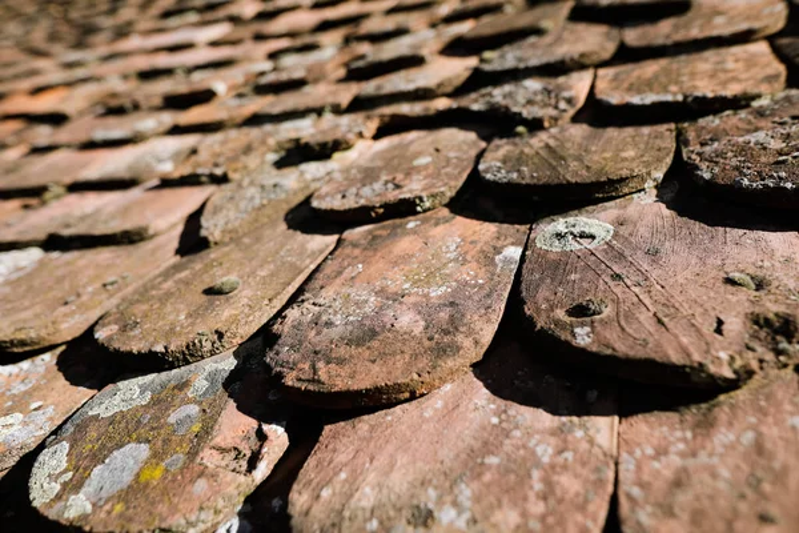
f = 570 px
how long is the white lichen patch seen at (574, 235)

5.5cm.

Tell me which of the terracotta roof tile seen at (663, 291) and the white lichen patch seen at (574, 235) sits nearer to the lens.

The terracotta roof tile.

